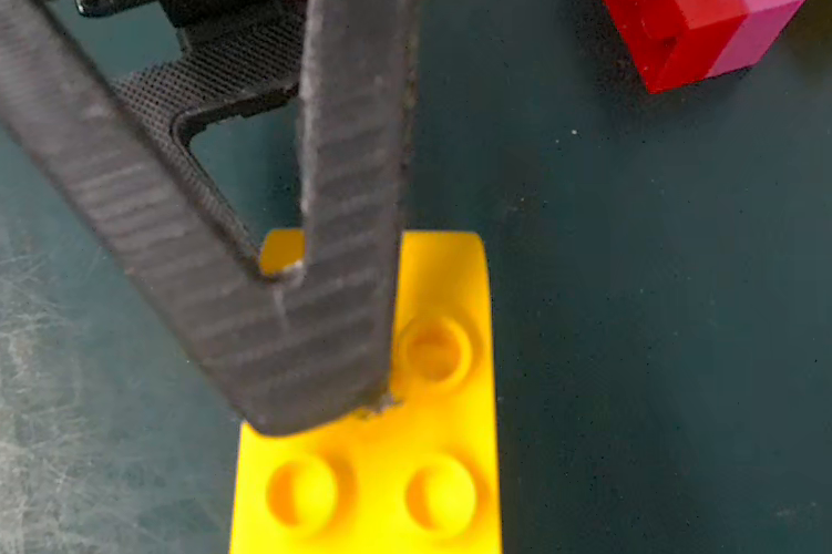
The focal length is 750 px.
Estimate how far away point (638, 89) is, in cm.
25.1
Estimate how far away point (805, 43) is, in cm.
26.0
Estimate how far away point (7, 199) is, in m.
0.23
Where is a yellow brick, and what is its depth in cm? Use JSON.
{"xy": [367, 542], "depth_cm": 8.8}
